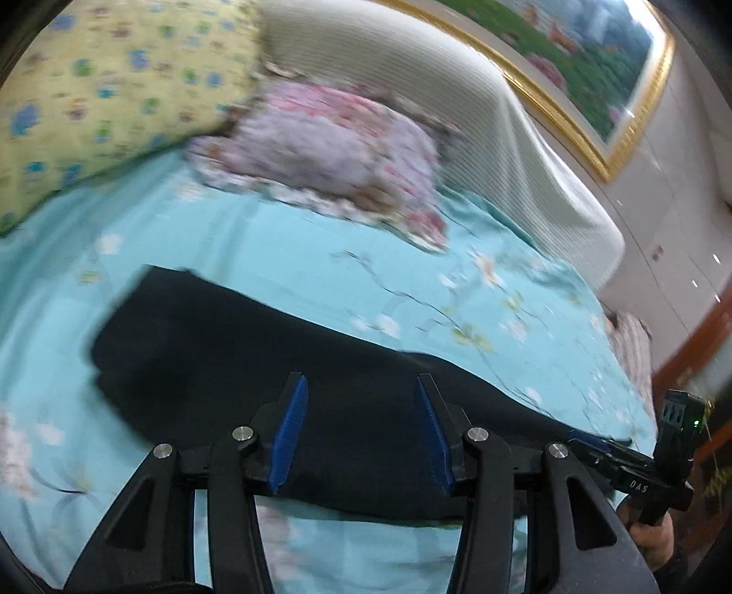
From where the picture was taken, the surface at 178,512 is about 0.048 m away.
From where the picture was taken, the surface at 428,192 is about 0.479 m away.
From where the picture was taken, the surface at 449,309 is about 0.390 m away.
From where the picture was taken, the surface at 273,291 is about 0.272 m away.
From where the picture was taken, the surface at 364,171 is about 0.411 m away.
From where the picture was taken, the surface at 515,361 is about 0.391 m away.
